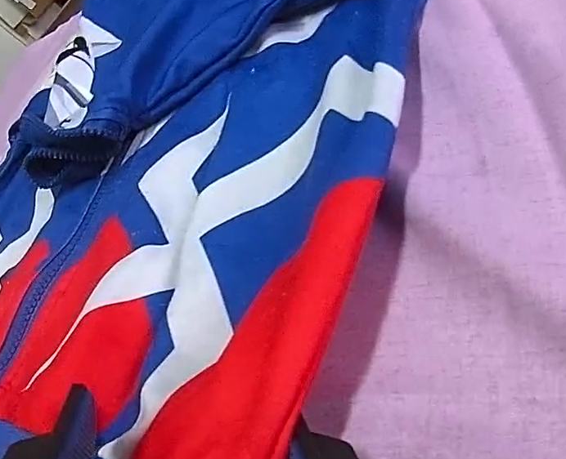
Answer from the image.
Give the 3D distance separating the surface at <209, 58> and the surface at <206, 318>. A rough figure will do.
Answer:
15 centimetres
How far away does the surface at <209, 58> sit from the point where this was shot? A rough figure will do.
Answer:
25 centimetres
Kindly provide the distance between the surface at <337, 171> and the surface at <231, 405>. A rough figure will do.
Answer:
7 centimetres
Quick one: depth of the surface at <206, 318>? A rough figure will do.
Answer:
15 centimetres
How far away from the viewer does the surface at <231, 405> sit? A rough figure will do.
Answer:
11 centimetres
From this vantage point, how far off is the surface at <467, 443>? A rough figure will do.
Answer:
10 centimetres
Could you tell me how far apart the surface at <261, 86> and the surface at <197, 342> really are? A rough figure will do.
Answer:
12 centimetres
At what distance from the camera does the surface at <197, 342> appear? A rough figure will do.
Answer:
14 centimetres
